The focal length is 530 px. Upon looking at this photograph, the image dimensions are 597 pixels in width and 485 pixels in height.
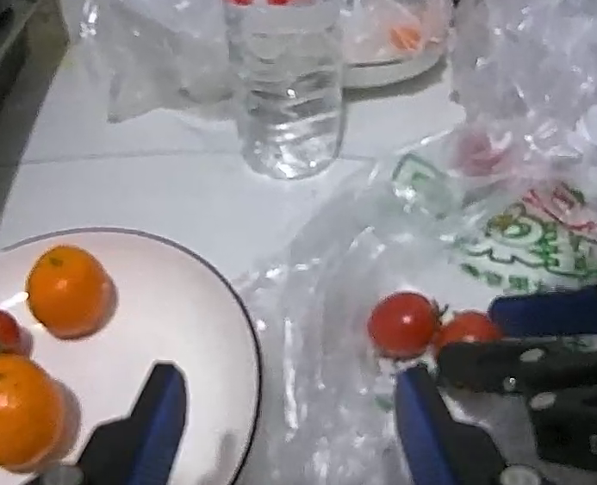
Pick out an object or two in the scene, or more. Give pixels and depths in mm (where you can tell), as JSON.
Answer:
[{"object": "white plate", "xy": [204, 295], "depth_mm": 220}, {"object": "water bottle", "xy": [282, 19]}]

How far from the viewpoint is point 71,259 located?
218 millimetres

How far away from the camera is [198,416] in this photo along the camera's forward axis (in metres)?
0.20

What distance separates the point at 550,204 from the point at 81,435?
0.26m

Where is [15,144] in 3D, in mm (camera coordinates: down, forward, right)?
(-81, 382, -231)

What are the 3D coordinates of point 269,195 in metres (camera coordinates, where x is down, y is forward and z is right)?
(-0.028, 0.314, -0.017)

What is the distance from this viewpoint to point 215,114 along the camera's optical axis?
0.39 meters

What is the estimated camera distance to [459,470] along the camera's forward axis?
0.271 feet

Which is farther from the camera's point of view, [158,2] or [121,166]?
[121,166]

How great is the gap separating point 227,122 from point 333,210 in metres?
0.18

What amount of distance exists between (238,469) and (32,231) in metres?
0.22

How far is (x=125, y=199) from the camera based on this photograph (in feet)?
1.04

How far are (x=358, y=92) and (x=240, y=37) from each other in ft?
0.53

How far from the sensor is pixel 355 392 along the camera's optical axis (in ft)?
0.67

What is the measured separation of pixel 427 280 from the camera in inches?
10.01

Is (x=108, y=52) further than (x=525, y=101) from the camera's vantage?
Yes

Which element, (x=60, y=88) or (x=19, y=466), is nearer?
(x=19, y=466)

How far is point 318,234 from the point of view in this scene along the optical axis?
203 millimetres
